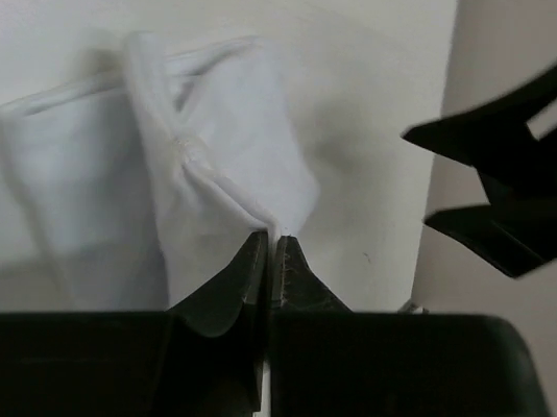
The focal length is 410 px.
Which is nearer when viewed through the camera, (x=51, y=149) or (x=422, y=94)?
(x=51, y=149)

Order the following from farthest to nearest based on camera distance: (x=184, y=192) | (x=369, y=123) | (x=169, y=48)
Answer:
1. (x=369, y=123)
2. (x=169, y=48)
3. (x=184, y=192)

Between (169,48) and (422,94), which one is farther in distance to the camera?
(422,94)

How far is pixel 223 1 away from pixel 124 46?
0.247ft

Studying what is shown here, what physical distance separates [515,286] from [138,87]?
0.720m

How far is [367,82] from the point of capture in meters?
0.402

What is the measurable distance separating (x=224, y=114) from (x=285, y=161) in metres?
0.061

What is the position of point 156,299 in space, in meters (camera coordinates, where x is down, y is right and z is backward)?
(0.054, -0.072, -0.247)

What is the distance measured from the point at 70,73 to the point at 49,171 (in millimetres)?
44

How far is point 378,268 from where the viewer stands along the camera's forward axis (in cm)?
54.7

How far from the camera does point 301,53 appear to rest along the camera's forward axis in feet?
1.008

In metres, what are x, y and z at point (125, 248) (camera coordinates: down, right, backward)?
(0.021, -0.082, -0.223)

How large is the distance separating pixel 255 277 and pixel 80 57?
142 millimetres

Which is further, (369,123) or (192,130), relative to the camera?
(369,123)

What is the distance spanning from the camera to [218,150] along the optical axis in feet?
0.778

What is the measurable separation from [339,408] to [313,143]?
0.327m

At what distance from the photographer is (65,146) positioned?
185 millimetres

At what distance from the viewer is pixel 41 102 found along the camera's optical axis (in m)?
0.173

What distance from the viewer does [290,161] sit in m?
0.287

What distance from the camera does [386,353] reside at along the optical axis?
32mm

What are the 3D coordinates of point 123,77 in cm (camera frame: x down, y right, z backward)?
(-6.4, -7.5, -19.8)

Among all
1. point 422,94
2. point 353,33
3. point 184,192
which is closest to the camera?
point 184,192

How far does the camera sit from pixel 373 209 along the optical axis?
19.27 inches
